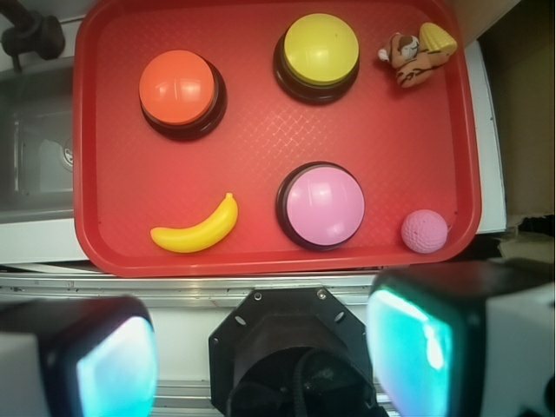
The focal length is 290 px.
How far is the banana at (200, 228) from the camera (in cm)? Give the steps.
Physical size ≈ 8.0 cm
Edges: (161, 247), (238, 210)
Size in the image = sqrt((238 - 161)^2 + (247 - 210)^2) = 85 px
Distance = focal length * physical size / size in the image = 290 * 8.0 / 85 = 27.3 cm
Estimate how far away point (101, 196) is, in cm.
28.7
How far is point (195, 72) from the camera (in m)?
0.256
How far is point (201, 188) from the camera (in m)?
0.290
